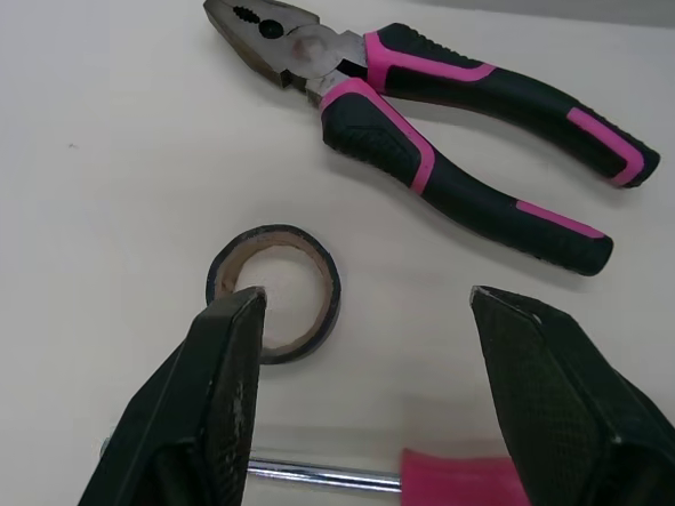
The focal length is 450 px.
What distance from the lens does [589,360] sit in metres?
0.067

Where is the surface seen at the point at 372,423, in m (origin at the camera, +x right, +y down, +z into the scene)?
(0.010, 0.050, 0.131)

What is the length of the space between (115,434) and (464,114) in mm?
138

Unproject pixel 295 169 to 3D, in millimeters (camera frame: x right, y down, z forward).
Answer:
(-15, -28, 153)

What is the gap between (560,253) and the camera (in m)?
0.133

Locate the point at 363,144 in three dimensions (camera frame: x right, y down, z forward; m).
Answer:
(0.008, -0.034, 0.142)

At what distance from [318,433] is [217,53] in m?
0.137

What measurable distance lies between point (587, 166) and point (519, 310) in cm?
9.0

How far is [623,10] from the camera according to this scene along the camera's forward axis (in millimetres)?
159

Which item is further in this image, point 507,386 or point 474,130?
point 474,130

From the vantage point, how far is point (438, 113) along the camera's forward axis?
0.154 meters

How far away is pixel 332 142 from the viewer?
14.6 centimetres

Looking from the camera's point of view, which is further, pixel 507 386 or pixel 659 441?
pixel 507 386

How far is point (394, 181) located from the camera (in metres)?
0.149

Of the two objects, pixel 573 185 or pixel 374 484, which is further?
pixel 573 185

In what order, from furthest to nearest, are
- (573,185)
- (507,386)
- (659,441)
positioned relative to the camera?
(573,185) > (507,386) > (659,441)

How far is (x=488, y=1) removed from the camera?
0.532 feet

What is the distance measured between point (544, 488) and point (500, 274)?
7.9 cm

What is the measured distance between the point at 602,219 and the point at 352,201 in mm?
80

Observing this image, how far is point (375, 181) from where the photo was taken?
150mm

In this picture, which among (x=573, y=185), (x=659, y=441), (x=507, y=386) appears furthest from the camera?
(x=573, y=185)

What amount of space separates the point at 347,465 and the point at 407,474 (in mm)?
18

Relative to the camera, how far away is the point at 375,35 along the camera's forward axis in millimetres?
148
